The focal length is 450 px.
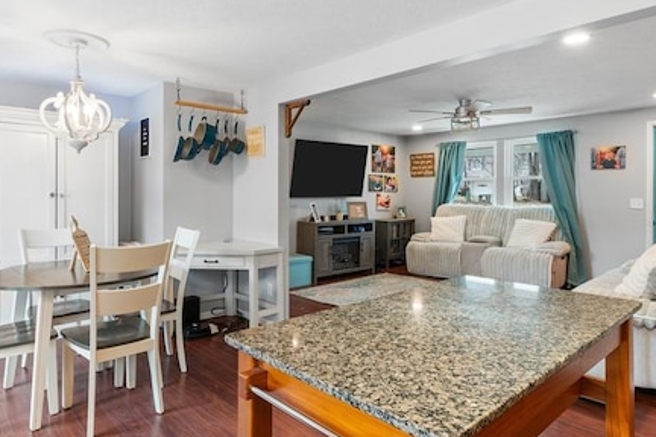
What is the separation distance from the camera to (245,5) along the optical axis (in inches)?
90.5

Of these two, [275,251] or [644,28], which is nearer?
[644,28]

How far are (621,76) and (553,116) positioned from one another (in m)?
1.97

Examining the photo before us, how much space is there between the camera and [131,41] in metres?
2.75

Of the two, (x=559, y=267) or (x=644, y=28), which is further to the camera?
(x=559, y=267)

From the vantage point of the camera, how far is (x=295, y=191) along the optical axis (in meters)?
6.13

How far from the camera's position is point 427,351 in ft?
3.78

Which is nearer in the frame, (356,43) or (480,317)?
(480,317)

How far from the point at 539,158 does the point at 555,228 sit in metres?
1.04

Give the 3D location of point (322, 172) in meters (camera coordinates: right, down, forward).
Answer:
(-0.10, -0.68, 6.42)

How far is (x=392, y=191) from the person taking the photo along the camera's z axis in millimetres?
7767

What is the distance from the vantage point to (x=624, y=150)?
18.9 feet

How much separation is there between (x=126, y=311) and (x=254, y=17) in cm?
177

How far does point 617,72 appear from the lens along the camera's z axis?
392 cm

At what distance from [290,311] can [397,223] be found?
10.7 ft

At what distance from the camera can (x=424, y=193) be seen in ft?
25.5

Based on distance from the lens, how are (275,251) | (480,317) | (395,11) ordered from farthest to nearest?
(275,251)
(395,11)
(480,317)

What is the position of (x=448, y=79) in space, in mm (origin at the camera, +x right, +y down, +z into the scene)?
(1052, -1243, 4029)

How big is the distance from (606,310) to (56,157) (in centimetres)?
380

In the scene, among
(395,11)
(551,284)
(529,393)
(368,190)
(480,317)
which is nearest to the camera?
(529,393)

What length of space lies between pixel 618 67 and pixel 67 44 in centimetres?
416

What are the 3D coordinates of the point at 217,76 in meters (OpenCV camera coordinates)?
(-0.94, -1.21, 3.64)

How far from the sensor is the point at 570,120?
617 cm
